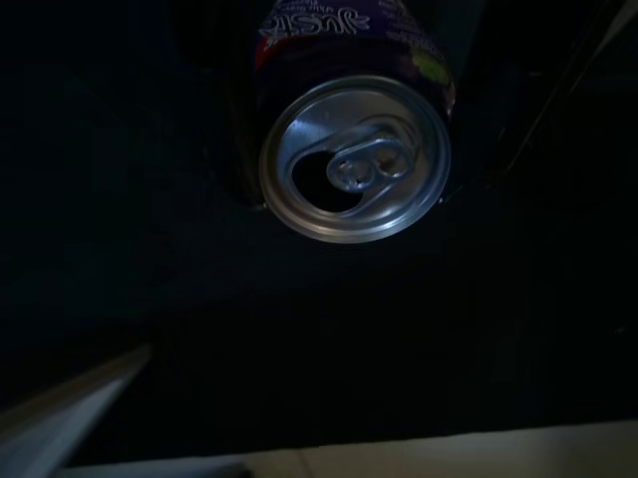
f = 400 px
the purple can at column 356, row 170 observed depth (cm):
9
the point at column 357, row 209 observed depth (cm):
10
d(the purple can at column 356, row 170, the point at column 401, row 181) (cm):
1
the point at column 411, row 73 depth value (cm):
8
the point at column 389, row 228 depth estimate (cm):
10
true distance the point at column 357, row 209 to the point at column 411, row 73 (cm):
3
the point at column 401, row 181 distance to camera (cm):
9
